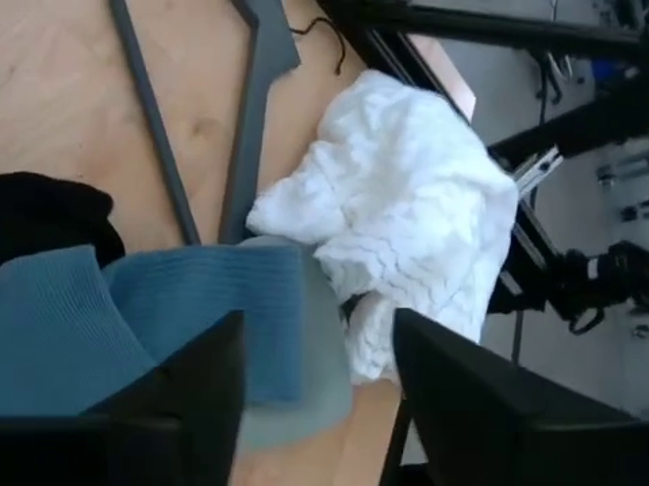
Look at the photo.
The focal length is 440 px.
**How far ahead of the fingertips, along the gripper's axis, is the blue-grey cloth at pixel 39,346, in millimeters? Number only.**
45

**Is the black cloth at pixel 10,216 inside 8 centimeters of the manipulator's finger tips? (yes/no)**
No.

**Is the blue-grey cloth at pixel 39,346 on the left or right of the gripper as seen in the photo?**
left

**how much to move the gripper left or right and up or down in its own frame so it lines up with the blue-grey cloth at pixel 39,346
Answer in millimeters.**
left 100 and down 36

